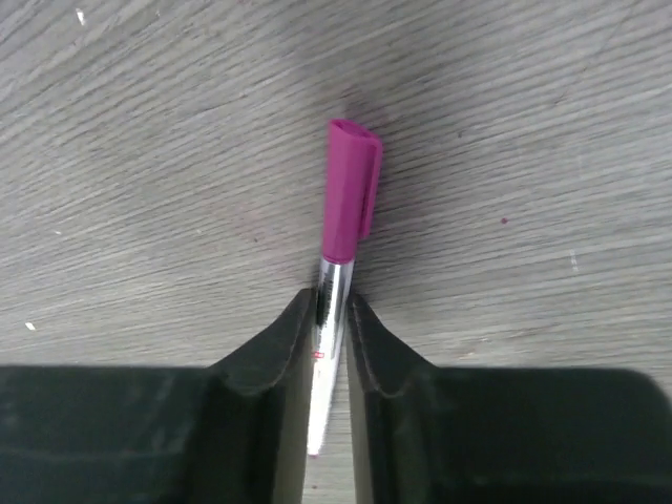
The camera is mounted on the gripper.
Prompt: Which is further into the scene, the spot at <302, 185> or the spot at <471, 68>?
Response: the spot at <302, 185>

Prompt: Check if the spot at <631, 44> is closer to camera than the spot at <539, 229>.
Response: yep

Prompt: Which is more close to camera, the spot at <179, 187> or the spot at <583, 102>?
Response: the spot at <583, 102>

